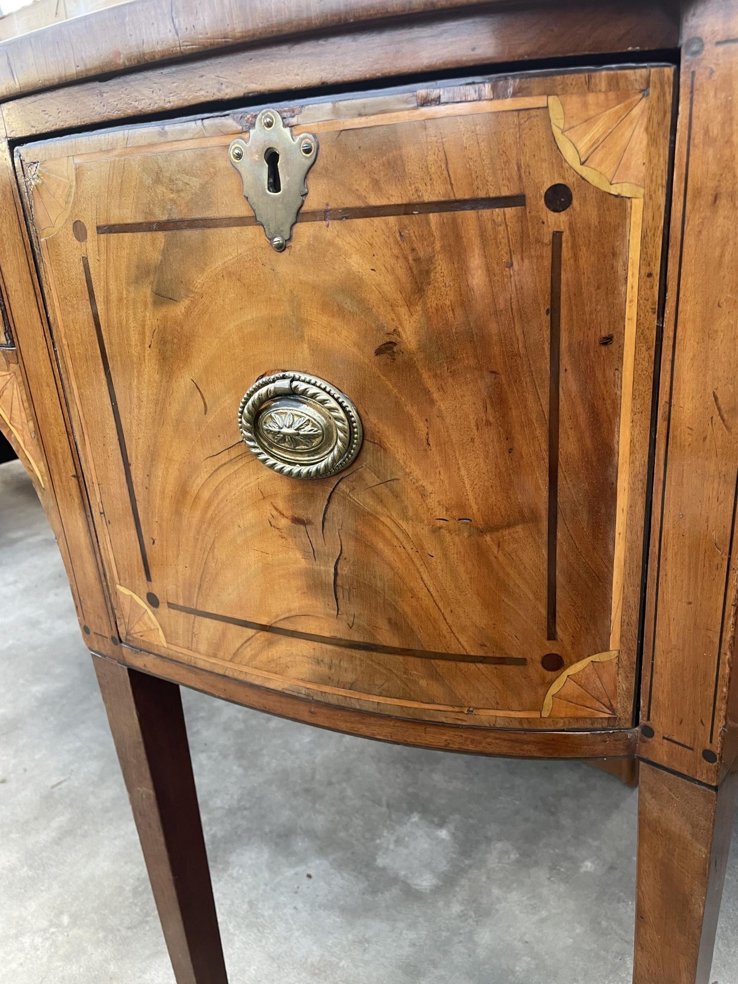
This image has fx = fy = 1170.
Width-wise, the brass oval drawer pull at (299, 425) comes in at 67 millimeters.
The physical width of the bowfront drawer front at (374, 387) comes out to 352 millimeters.
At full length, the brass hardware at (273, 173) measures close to 70 millimeters.
